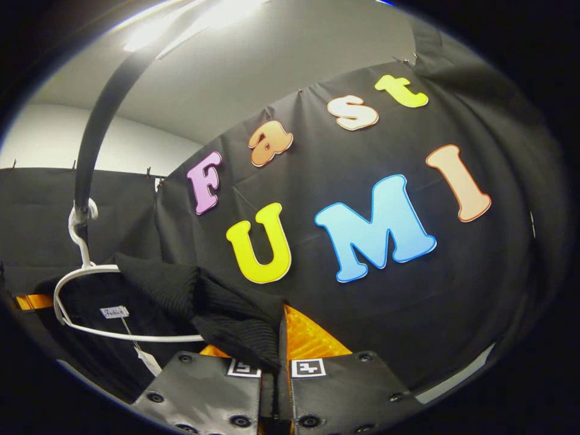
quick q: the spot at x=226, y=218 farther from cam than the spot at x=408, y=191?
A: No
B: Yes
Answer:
B
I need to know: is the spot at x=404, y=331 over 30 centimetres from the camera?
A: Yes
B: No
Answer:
A
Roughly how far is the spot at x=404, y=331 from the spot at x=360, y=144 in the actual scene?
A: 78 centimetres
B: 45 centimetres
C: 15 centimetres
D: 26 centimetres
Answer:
A
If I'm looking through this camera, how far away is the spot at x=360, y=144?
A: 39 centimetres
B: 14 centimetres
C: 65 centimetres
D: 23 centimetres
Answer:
C
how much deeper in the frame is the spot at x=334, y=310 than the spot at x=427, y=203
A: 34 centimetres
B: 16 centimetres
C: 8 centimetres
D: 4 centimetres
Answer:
C
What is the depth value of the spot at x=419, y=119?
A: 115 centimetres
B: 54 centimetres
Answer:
B
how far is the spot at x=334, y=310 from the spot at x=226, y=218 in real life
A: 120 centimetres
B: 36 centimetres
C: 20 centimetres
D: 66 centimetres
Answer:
D
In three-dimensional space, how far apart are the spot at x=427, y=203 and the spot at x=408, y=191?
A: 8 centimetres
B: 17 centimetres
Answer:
A
